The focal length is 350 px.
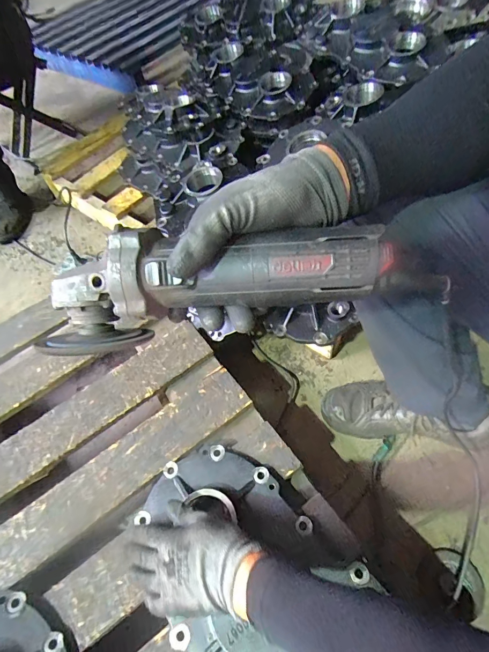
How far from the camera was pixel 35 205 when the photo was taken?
1.240 meters

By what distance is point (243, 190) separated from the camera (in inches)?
10.12

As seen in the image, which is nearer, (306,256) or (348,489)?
(306,256)

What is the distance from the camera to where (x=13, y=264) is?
3.421ft

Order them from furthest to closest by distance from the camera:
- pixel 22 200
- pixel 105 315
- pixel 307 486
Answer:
pixel 22 200
pixel 307 486
pixel 105 315

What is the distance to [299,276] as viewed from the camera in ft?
0.861

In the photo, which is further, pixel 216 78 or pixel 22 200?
pixel 22 200

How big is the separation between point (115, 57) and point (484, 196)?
1.520m

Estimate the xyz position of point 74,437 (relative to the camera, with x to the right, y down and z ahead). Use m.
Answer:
(-0.282, 0.186, 0.588)

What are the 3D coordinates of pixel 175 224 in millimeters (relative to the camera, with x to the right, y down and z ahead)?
(-145, -214, 745)

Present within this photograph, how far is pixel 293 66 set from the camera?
0.890 metres

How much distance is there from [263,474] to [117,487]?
0.224 m

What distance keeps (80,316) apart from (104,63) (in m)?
1.517

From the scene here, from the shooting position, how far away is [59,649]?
43.5 cm

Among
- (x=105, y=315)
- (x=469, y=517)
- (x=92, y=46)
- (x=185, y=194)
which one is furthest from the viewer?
(x=92, y=46)

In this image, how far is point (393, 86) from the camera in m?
0.745

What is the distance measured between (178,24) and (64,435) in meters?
1.626

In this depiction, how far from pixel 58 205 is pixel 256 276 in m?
1.165

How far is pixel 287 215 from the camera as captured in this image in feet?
0.875

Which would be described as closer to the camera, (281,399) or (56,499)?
(56,499)

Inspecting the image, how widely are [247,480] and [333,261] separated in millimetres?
373

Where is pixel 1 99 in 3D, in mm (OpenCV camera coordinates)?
(-795, -740, 1158)

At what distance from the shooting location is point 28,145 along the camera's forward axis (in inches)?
54.45
